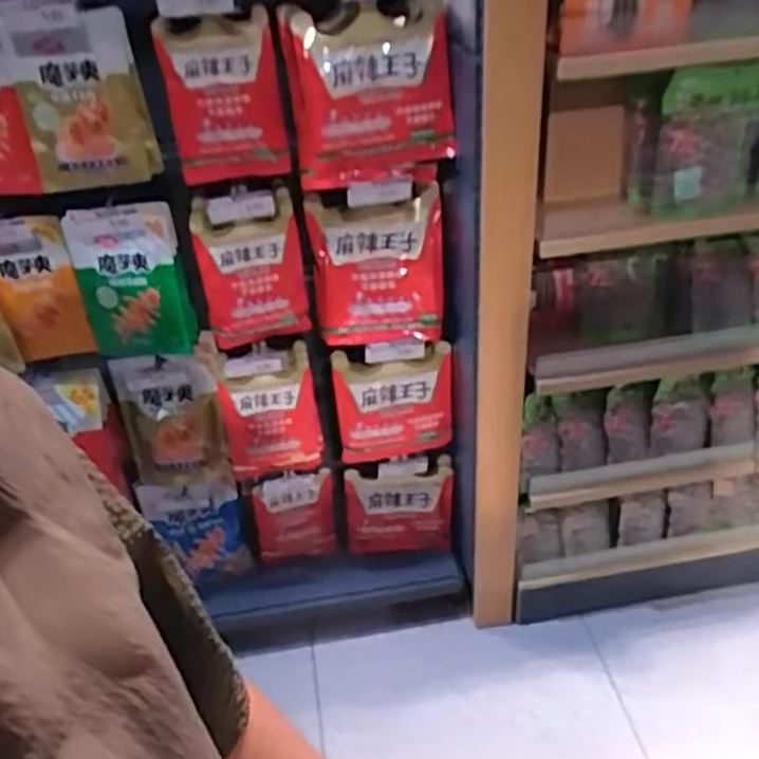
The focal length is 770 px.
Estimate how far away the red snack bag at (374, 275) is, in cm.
147.8
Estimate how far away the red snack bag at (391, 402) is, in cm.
160.4
